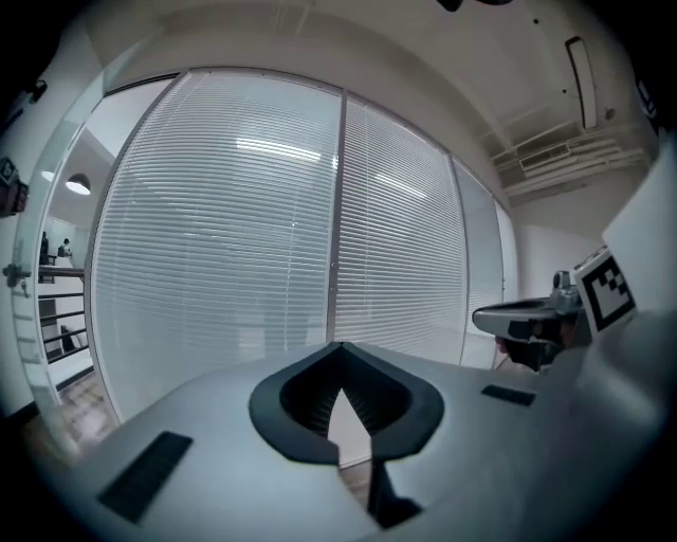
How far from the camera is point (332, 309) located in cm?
30.4

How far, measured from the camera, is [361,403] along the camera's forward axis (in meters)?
0.08

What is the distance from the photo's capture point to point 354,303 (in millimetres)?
320

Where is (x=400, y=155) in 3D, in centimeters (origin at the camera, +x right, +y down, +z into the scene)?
(18.6, -34.5, 40.9)

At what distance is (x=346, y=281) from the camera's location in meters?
0.32

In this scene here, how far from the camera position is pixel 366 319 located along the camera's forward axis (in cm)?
32.7

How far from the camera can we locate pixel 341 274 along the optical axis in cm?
31.3

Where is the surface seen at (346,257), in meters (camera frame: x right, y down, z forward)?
(0.014, -0.021, 0.320)

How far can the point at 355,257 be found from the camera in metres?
0.33

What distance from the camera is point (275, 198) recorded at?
0.28 m

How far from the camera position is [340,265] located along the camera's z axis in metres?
0.31
